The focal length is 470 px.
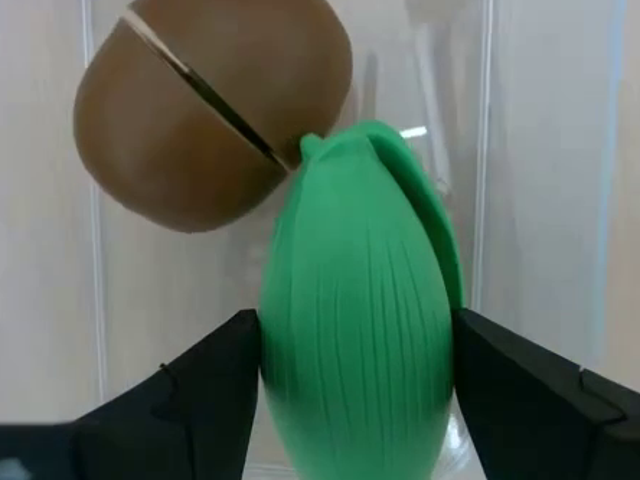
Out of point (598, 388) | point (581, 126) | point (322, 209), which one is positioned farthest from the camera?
point (581, 126)

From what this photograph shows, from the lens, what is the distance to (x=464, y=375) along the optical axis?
0.306 feet

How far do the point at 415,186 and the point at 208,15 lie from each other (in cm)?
5.4

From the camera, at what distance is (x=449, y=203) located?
141 mm

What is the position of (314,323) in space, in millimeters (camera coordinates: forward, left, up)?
(86, 1, -16)

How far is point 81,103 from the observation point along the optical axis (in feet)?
0.322

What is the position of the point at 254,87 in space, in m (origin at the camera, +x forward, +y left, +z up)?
(0.095, 0.013, 0.031)

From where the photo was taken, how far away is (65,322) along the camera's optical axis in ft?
0.509

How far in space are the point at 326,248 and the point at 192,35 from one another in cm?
5.0

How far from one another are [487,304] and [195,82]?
4.11 inches

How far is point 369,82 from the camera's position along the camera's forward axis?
14.0 cm

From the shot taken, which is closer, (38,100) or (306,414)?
(306,414)

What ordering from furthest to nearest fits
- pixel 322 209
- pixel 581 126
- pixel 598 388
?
pixel 581 126 > pixel 322 209 > pixel 598 388

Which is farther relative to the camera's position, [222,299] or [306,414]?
[222,299]

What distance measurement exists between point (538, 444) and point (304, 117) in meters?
0.075

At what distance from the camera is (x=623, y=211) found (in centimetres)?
13.7

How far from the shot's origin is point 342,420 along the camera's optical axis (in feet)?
0.287

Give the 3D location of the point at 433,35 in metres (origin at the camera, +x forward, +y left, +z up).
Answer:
(0.137, -0.033, 0.060)

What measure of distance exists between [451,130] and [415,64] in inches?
0.87

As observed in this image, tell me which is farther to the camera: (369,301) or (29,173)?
(29,173)

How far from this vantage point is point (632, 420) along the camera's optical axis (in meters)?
0.058

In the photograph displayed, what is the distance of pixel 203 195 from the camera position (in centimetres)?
10.1

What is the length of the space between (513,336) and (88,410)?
0.142 metres
